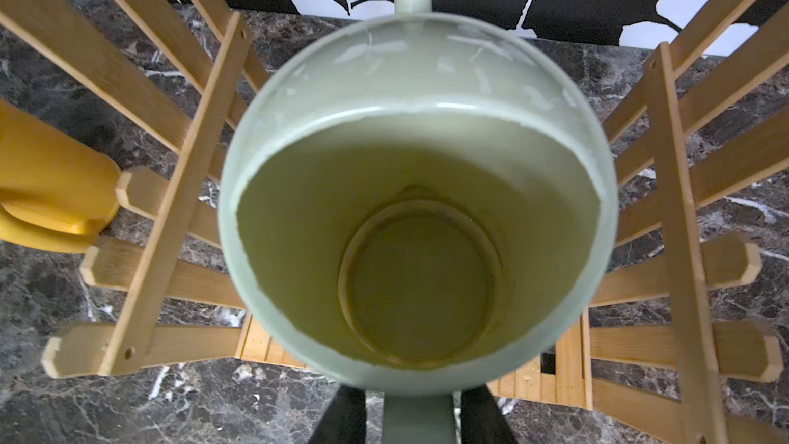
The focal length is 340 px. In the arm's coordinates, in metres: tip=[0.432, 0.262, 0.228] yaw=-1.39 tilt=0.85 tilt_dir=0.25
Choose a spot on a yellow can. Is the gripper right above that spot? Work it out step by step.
Yellow can: at (13, 178)
Spot straight below the gripper: (410, 392)
Gap right in the image ≈ -0.304 m
Gap up in the image ≈ 0.116 m
Image right, in the arm's axes = (cos(yaw), sin(yaw)) = (cos(-1.39), sin(-1.39)) = (0.180, -0.984)
Image up, in the arm's axes = (-sin(yaw), cos(yaw)) = (0.984, 0.180)
Move = gap right × image right + gap up × image up = -0.304 × (0.180, -0.984) + 0.116 × (0.984, 0.180) = (0.059, 0.320) m
New position = tip + move = (0.432, 0.262) + (0.059, 0.320) = (0.491, 0.582) m
Length of the move = √(0.059² + 0.320²) = 0.325 m
Lined up (within 0.02 m)? 0.325 ≥ 0.02, so no
